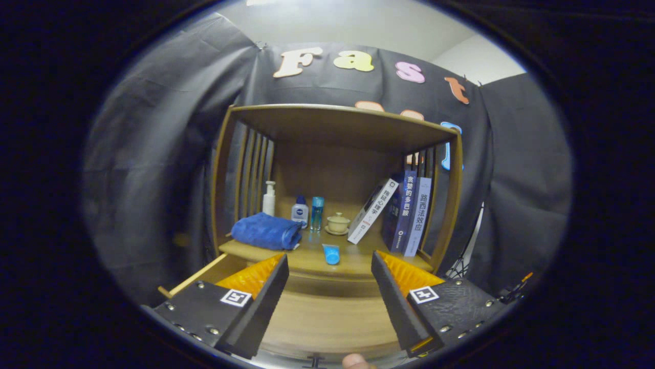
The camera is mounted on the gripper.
- What's the range from the camera to the small blue-capped bottle seen at (300, 211)? A rough figure will do.
- 58 cm.
- Estimate the distance from the camera to the saucer seen at (329, 231). A rough figure will do.
- 56 cm.
- I'm trying to figure out if the folded blue towel seen at (266, 231) or the white pump bottle seen at (269, 199) is closer to the camera. Which?
- The folded blue towel.
- Distance of the small blue tube seen at (331, 254) from the lens? A rough figure will do.
- 34 cm.
- In terms of depth, which comes first from the camera: the shelf board seen at (343, 125) or point (466, 153)?
- The shelf board seen at (343, 125).
- distance from camera to point (423, 153)? A rough figure will do.
- 50 cm.
- Between point (339, 95) and point (418, 279), which is at greater depth?
- Point (339, 95).
- Please compute the straight-line distance between the folded blue towel seen at (266, 231) and the small blue-capped bottle seen at (300, 211). A rough figure will do.
- 21 cm.
